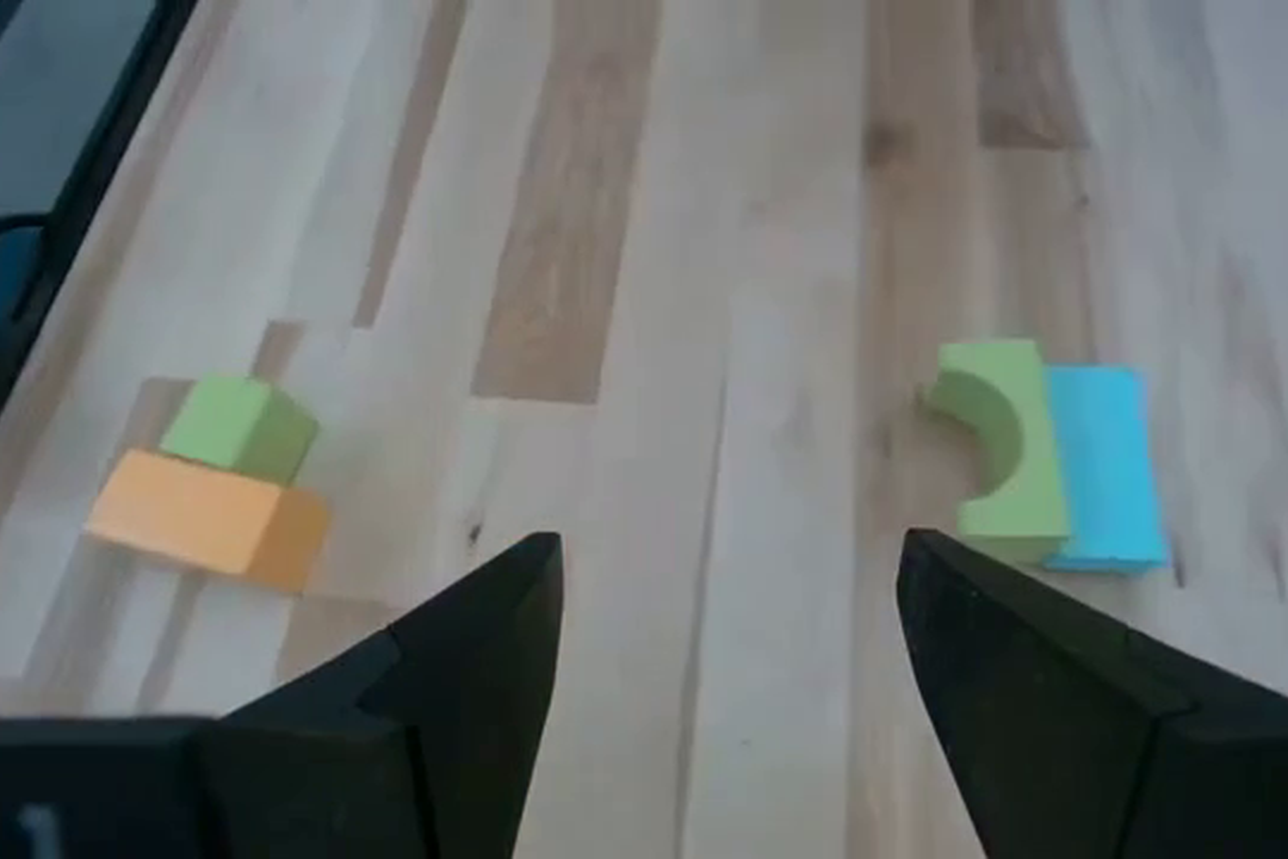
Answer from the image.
How long does the orange bar at x=239, y=526 measure from end to end (m)?
Answer:
0.067 m.
Any idea how wide the orange bar at x=239, y=526 is (m)?
Answer:
0.029 m.
Find the depth of the orange bar at x=239, y=526. Answer in m.
Answer:
0.233 m.
